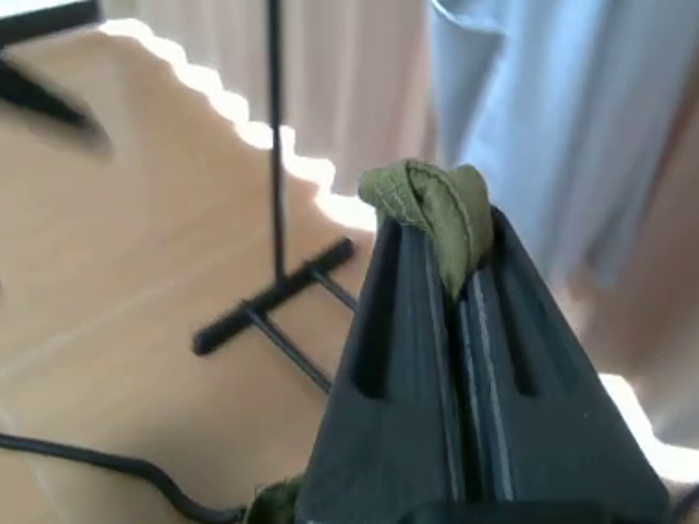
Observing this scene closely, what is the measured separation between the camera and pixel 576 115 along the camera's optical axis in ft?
1.25

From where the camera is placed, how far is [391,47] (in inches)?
37.18

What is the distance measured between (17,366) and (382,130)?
74.9cm

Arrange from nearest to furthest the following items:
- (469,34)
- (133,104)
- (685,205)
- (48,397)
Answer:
(469,34), (685,205), (48,397), (133,104)

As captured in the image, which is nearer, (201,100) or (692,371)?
(692,371)

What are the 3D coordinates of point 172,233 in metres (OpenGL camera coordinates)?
(-0.362, 0.060, -1.263)

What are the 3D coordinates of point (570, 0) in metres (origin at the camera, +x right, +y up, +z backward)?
(0.130, 0.153, -0.333)

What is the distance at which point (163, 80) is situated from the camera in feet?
5.20

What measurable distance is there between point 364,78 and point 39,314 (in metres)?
0.73

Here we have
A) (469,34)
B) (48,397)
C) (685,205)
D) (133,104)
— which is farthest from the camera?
(133,104)

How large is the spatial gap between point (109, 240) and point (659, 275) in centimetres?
102.3

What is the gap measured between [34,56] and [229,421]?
48.23 inches

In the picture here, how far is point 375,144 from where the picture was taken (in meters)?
1.11

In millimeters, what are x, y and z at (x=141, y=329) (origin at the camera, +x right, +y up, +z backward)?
(-374, -121, -1118)

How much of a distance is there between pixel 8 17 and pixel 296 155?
990 millimetres

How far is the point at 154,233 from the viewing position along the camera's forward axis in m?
1.26

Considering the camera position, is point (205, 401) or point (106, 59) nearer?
point (205, 401)

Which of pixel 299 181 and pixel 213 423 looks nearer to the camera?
pixel 213 423

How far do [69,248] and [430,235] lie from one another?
1.26 meters

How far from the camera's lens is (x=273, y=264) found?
1153mm

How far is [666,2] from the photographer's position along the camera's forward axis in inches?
15.99

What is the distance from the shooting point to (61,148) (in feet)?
4.70

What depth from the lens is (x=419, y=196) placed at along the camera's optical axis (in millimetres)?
114
